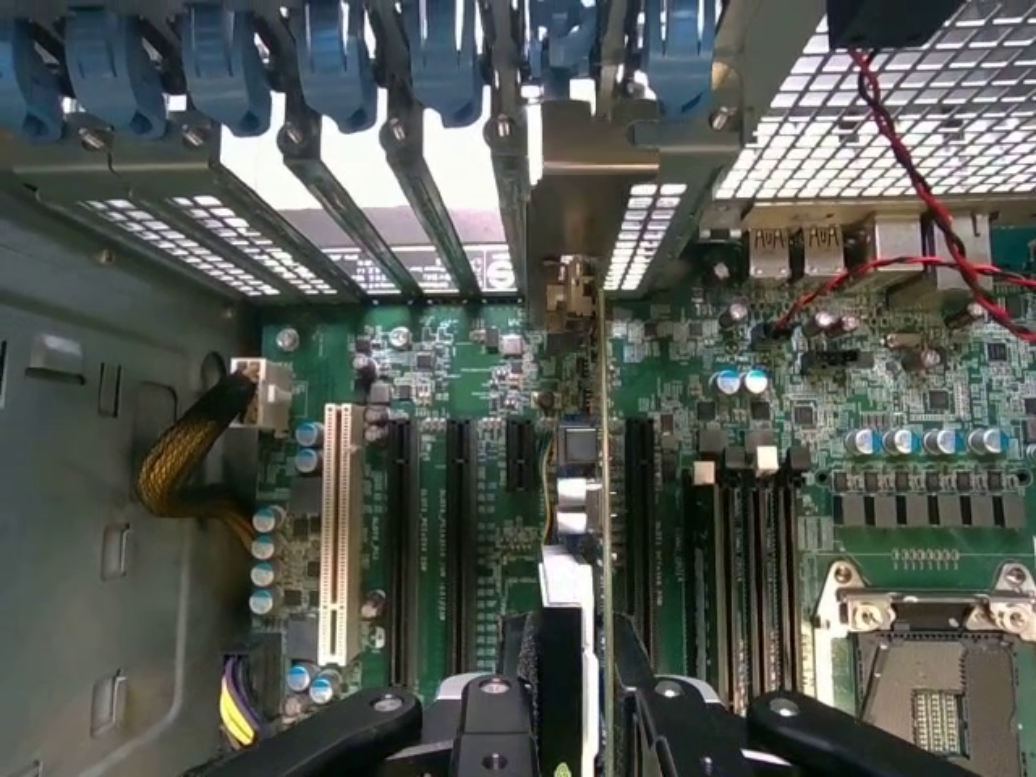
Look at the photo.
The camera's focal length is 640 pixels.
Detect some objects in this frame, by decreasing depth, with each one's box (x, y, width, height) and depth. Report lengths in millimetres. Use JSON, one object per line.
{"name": "blue silver capacitor", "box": [295, 421, 29, 27], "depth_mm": 223}
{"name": "blue silver capacitor", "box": [293, 448, 29, 28], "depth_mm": 222}
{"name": "black memory slot", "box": [384, 419, 35, 271], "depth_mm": 222}
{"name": "black memory slot", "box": [445, 419, 33, 256], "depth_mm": 221}
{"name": "black expansion slot", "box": [505, 418, 32, 74], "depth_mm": 218}
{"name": "black memory slot", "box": [625, 418, 34, 244], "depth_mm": 216}
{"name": "black memory slot", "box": [741, 476, 34, 222], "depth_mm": 214}
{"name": "black memory slot", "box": [772, 478, 31, 213], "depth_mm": 214}
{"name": "blue silver capacitor", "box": [882, 429, 36, 27], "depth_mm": 210}
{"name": "white PCI slot", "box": [317, 405, 46, 262], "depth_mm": 209}
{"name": "yellow black cable bundle", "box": [136, 372, 120, 175], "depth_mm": 161}
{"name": "blue plastic clip", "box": [529, 0, 68, 99], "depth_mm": 112}
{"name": "blue plastic clip", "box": [181, 5, 91, 133], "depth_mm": 112}
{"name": "blue plastic clip", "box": [65, 8, 102, 131], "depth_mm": 111}
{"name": "blue plastic clip", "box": [403, 0, 81, 128], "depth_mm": 111}
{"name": "blue plastic clip", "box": [295, 0, 82, 134], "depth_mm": 109}
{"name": "blue plastic clip", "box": [641, 0, 76, 118], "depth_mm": 107}

